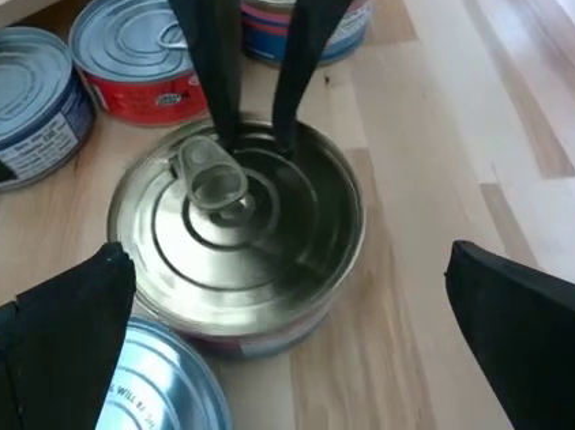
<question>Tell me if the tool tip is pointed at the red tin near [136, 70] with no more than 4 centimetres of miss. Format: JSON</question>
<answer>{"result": false}</answer>
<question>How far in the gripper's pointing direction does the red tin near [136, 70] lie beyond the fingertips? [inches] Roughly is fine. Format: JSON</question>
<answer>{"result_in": 5}</answer>
